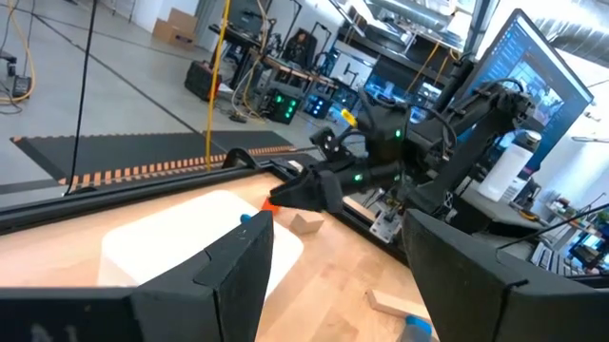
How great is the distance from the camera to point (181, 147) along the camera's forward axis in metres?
2.505

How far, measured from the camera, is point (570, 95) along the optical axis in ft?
3.839

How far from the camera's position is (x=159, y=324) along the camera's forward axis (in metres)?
0.041

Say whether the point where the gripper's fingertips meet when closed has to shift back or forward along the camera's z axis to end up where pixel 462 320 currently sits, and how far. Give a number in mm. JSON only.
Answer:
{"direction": "back", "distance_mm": 38}

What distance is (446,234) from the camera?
0.083 m

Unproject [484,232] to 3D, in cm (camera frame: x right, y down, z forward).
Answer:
(54.4, 17.9, 93.6)

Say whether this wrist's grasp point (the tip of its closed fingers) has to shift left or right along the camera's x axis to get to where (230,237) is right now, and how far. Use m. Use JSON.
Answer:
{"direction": "left", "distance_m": 0.030}

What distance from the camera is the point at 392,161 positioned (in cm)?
46.4

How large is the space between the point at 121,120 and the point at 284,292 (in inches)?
100.37

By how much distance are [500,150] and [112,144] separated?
222.7 centimetres

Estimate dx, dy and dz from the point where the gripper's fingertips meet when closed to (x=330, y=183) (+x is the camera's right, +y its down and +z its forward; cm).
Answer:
(2.2, -0.6, 30.4)

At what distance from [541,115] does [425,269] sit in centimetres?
138.6

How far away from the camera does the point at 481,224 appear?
912 mm

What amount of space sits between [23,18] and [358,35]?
4339 mm

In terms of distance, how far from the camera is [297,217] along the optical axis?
58.0cm

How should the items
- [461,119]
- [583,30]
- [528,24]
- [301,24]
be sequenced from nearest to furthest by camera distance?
[461,119]
[528,24]
[583,30]
[301,24]

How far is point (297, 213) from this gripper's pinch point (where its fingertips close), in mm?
531

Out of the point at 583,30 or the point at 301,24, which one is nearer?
the point at 583,30

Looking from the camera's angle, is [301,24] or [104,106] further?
[301,24]

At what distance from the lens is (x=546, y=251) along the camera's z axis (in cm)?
101.0

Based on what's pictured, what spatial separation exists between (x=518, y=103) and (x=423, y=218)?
1.917 ft

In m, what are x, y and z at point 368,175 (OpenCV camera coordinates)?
(0.094, 0.002, 0.469)

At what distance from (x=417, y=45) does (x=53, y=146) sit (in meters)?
4.972

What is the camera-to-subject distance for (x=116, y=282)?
241mm

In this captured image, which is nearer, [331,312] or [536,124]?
[331,312]

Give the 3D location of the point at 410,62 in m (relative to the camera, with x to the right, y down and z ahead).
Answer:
(1.662, -1.795, 4.924)

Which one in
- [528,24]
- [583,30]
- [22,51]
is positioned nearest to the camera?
[528,24]
